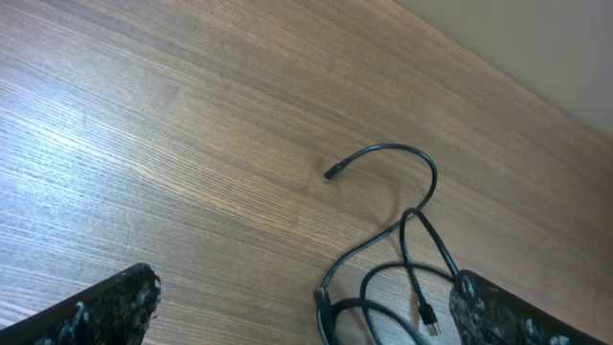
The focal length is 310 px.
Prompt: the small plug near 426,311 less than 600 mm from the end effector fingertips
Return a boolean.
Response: true

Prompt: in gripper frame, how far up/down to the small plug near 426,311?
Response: down 225 mm

